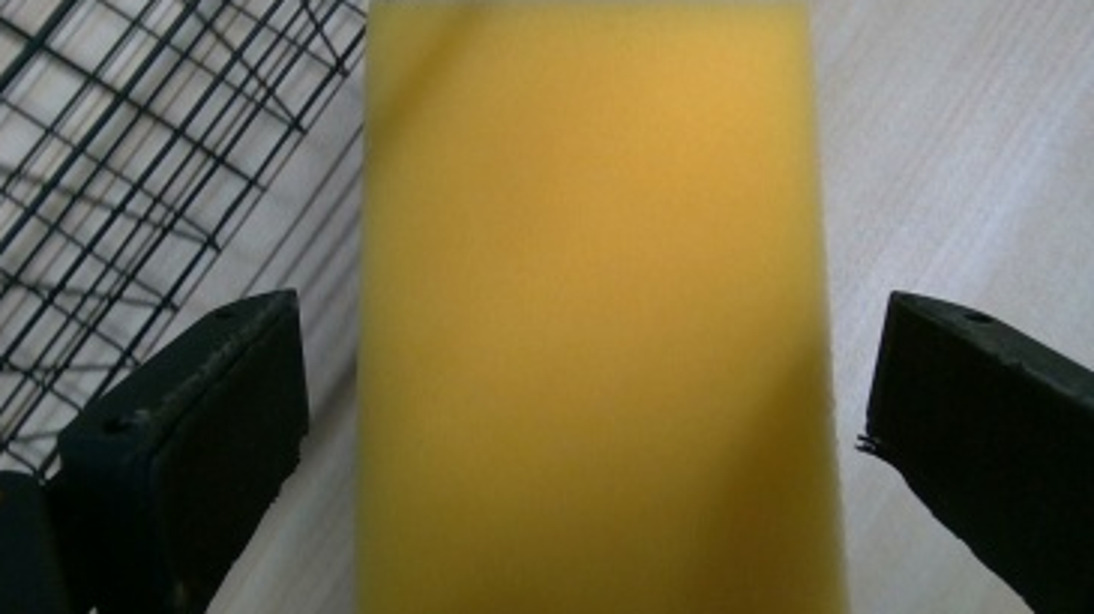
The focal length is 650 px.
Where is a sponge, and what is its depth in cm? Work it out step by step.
Location: (600, 321)
Edges: (364, 315), (822, 315)
Apparent size = 822 - 364 = 458 px
True size ≈ 6.6 cm
Depth = focal length · true size / apparent size = 650 · 6.6 / 458 = 9.4 cm
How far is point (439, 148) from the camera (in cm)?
9.6
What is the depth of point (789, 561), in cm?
8.9
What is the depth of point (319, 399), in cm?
12.3
